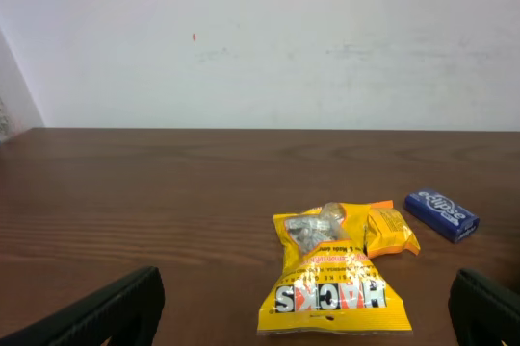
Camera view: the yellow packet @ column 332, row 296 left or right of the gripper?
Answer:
Right, I think.
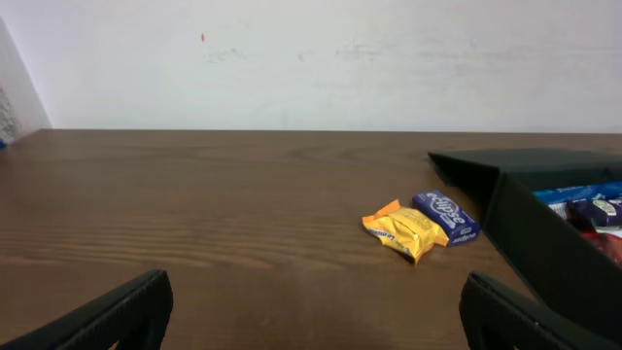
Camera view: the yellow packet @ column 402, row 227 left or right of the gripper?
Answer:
Right, I think.
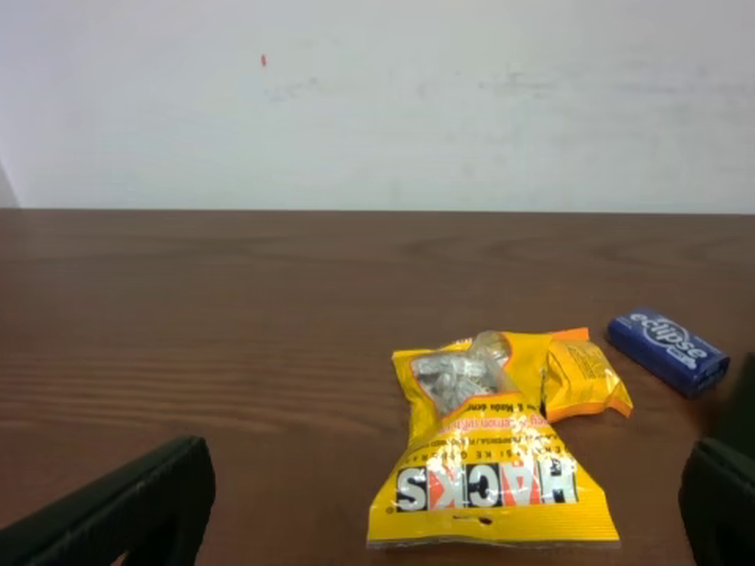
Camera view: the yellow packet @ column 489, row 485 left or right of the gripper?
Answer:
Right, I think.
